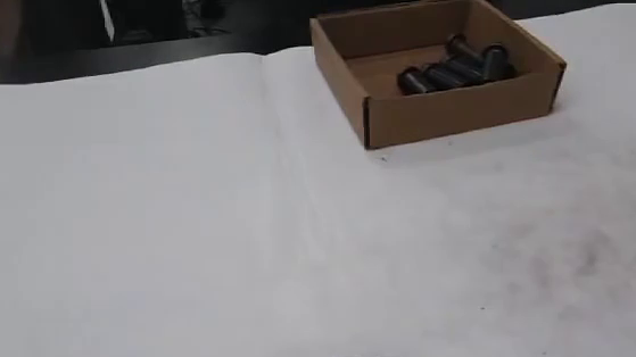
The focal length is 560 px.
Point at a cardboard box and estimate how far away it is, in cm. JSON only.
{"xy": [362, 46], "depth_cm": 50.7}
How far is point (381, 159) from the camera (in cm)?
39.3
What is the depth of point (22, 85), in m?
0.489
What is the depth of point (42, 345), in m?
0.280
